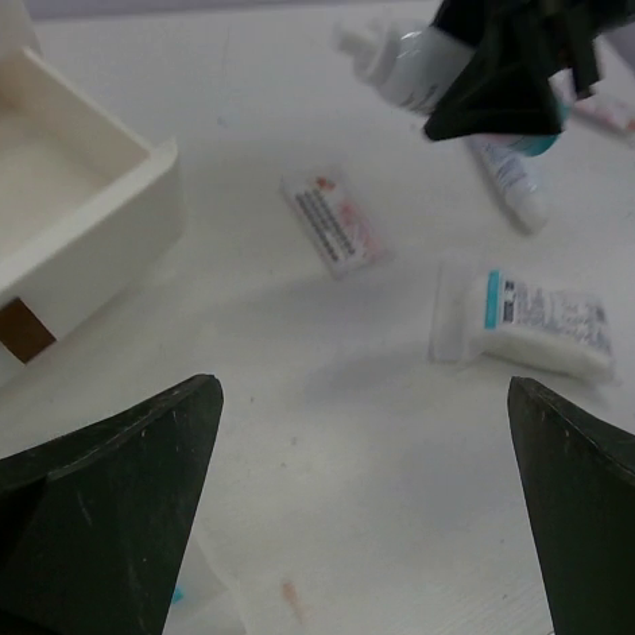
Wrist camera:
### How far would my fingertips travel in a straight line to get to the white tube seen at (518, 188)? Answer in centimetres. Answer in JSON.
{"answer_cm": 43.9}

